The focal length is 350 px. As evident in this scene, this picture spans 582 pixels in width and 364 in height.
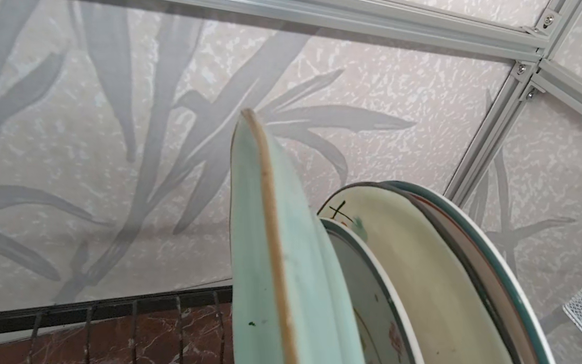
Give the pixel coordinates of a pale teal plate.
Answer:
(270, 333)

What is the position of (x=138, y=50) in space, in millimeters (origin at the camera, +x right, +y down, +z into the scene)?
(-128, -107, 354)

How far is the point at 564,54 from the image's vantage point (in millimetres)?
447

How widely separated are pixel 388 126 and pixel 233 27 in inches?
9.68

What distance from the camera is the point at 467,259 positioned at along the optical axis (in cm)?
10.9

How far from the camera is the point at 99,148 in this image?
1.307 feet

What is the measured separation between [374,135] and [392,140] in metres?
0.034

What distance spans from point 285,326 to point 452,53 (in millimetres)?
483

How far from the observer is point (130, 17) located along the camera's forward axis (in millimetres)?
337

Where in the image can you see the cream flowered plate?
(451, 333)

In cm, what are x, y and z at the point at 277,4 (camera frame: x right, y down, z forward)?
(-0.8, -14.2, 32.5)

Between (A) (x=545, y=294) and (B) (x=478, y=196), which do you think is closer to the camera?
(A) (x=545, y=294)

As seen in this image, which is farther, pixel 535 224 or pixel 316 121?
pixel 535 224

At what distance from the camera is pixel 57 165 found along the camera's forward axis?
39.7 centimetres

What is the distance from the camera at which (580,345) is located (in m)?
0.436

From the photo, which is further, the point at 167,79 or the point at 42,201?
the point at 42,201

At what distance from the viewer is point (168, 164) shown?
0.434 m

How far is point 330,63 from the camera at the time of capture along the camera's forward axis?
1.363 ft

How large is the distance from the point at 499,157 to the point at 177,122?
0.494 meters
